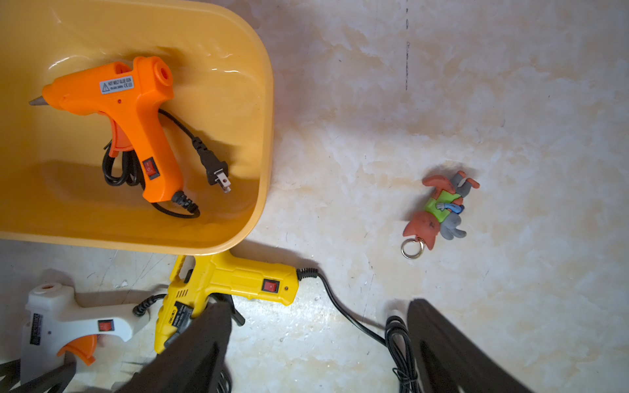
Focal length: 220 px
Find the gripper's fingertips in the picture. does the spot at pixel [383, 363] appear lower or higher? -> Lower.
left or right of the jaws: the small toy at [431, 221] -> Right.
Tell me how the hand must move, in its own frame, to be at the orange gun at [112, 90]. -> 16.3cm left, 7.8cm up, 12.6cm forward.
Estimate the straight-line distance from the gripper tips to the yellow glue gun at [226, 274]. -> 13.8cm.
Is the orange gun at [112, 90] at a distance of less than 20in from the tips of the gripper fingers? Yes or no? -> Yes.
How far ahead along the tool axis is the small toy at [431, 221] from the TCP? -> 11.2cm.
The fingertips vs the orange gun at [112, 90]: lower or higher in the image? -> Lower.
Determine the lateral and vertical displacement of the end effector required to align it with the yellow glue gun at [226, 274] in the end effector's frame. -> 8.4cm left, 6.6cm down.
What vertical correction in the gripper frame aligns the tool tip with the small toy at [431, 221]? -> 2.6cm down.
